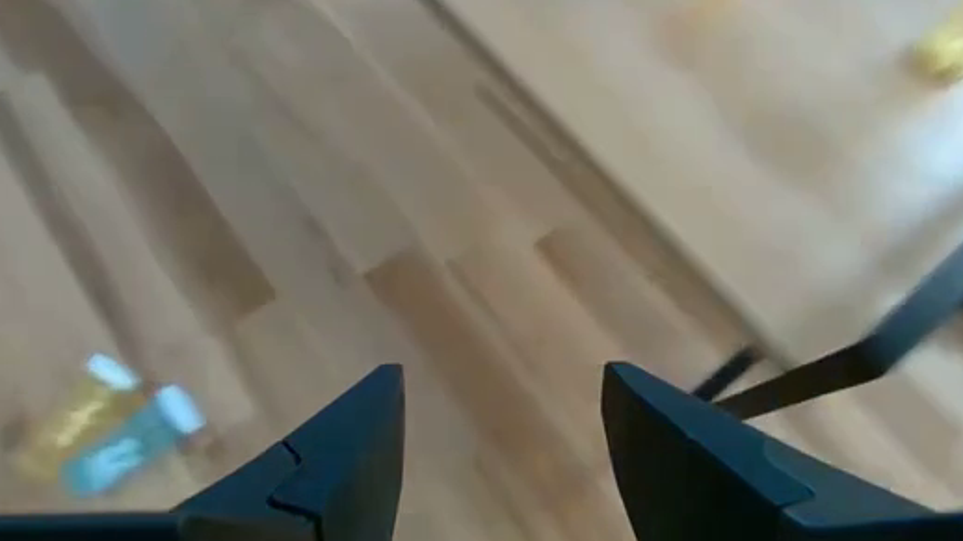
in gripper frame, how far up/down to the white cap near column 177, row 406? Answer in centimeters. down by 11.7 cm
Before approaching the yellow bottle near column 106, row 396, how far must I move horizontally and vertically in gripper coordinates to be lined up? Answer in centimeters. left by 19.9 cm; down by 11.4 cm
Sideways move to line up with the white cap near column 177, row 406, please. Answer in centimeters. left by 16.0 cm
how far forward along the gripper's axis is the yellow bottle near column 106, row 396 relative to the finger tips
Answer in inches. 7.2 in
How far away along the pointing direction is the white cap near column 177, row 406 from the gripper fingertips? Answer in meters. 0.180 m
